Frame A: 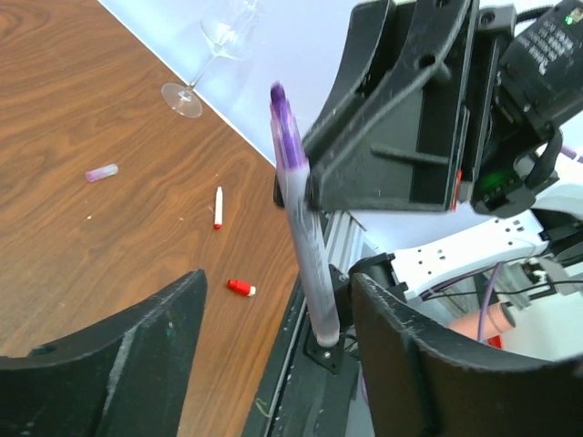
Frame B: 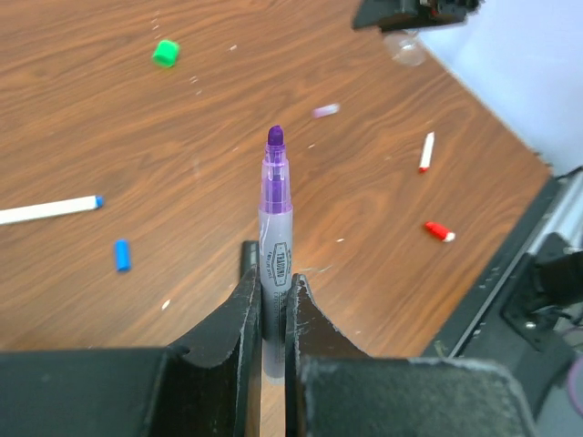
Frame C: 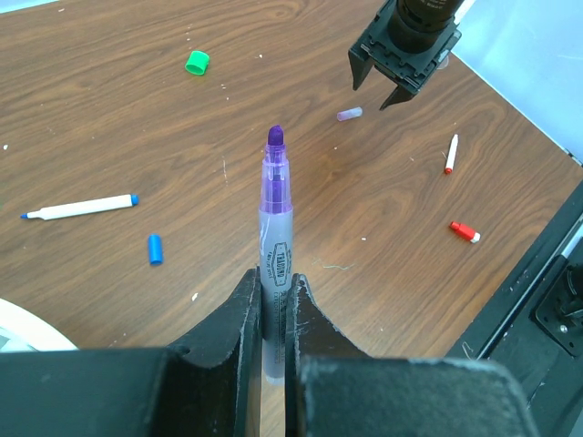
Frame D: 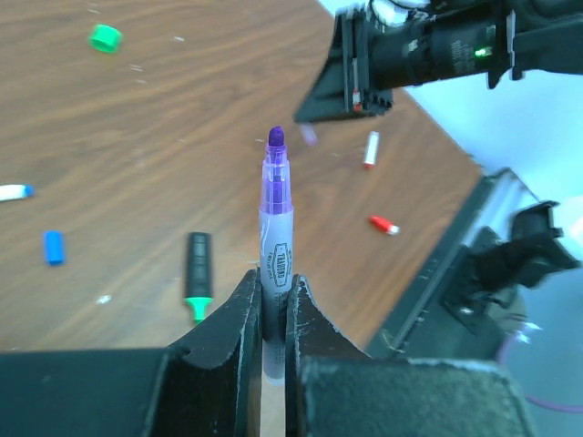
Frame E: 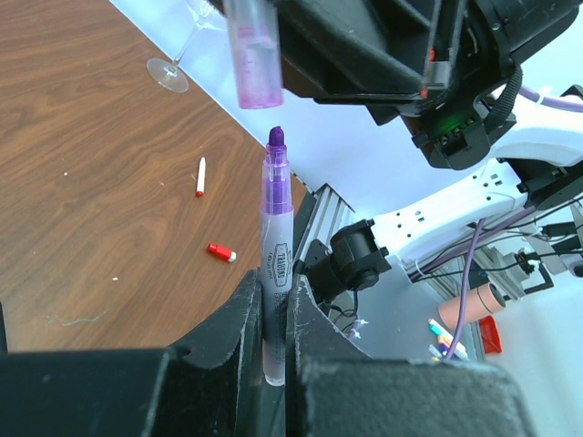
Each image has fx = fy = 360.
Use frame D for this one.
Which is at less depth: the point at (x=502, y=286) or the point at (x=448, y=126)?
point at (x=502, y=286)
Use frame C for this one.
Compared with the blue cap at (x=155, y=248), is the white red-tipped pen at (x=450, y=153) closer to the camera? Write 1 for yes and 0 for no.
0
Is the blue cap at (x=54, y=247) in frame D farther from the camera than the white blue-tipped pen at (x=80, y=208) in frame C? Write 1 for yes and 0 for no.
0
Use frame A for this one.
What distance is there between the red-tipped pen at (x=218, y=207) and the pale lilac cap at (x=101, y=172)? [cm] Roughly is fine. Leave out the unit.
17
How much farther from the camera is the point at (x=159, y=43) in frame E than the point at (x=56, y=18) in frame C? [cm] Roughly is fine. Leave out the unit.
23
